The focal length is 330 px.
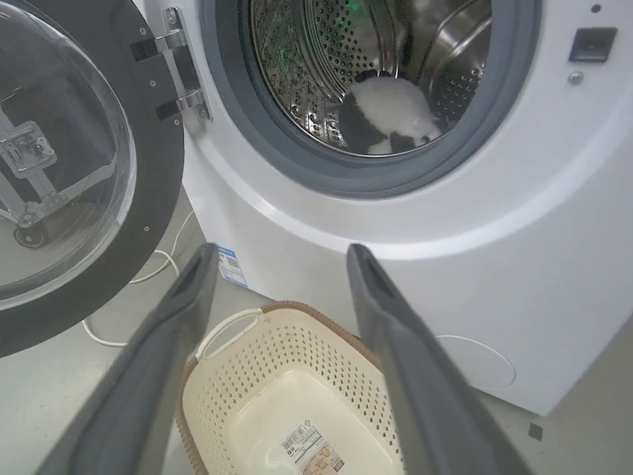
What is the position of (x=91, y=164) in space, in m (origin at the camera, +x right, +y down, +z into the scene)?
(-0.264, -0.086, 0.347)

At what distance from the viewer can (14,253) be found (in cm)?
31.1

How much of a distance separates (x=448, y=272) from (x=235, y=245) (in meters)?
0.372

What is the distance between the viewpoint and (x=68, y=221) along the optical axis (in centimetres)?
34.6

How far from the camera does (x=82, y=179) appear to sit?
1.127 ft

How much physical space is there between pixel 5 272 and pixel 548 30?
539 millimetres

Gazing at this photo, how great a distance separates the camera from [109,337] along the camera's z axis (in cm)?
67.5

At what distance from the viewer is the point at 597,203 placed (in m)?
0.272

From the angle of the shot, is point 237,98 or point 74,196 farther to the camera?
point 237,98

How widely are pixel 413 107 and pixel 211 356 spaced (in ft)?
1.637

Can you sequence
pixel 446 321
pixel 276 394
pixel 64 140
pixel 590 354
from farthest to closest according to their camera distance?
1. pixel 276 394
2. pixel 446 321
3. pixel 590 354
4. pixel 64 140

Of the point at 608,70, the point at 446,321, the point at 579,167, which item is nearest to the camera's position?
the point at 608,70

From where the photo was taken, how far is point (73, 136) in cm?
32.0

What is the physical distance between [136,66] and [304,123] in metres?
0.290

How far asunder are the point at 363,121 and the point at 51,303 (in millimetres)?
526

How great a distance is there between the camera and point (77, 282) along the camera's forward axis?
0.364 meters

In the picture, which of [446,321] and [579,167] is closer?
[579,167]

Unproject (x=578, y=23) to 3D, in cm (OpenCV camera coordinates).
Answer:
(17.4, -14.2, 22.5)

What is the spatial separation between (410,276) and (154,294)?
2.041ft

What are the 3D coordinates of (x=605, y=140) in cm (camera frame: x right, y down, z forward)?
(20.9, -7.0, 25.2)

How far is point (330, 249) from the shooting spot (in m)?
0.470

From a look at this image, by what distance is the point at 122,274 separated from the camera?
410 mm

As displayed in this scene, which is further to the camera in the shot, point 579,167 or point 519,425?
point 519,425
